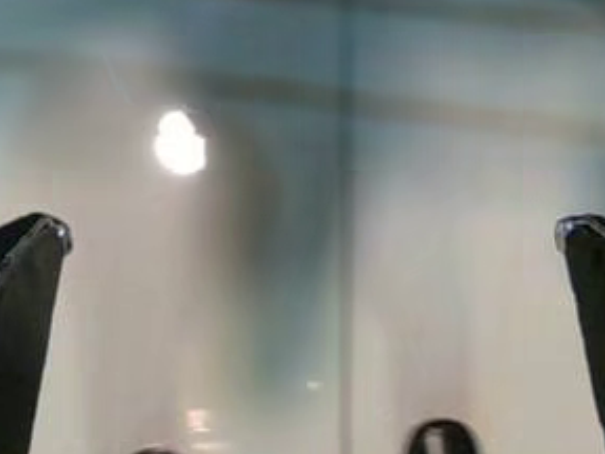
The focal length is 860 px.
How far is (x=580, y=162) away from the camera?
0.785m

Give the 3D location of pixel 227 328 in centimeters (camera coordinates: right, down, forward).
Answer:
(-6.0, 8.0, 69.2)

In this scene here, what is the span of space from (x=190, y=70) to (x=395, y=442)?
0.350m

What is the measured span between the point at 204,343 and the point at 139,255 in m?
0.087

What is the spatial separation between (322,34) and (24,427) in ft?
2.212

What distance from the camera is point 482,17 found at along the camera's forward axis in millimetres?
771

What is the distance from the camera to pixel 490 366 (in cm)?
73.6

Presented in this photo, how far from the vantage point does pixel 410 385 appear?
0.718 meters

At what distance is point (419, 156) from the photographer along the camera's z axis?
750 mm

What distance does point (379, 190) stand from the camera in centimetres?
73.7

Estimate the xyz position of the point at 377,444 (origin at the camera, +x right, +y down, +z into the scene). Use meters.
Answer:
(0.059, 0.172, 0.707)

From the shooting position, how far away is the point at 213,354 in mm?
687

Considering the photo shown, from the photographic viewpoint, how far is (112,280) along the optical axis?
26.67 inches

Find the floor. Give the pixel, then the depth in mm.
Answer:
[215,53], 721 mm

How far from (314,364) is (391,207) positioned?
14.8 cm
